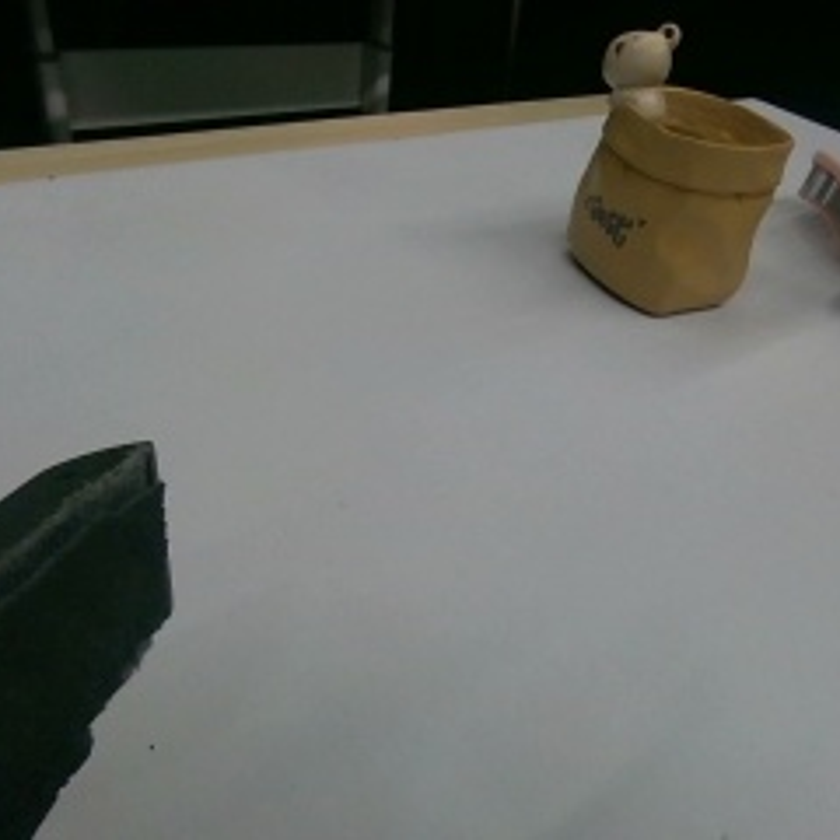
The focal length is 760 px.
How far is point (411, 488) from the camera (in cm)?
23.2
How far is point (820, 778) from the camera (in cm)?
17.6
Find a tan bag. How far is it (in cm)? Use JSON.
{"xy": [677, 201], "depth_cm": 30.4}
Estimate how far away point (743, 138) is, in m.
0.33
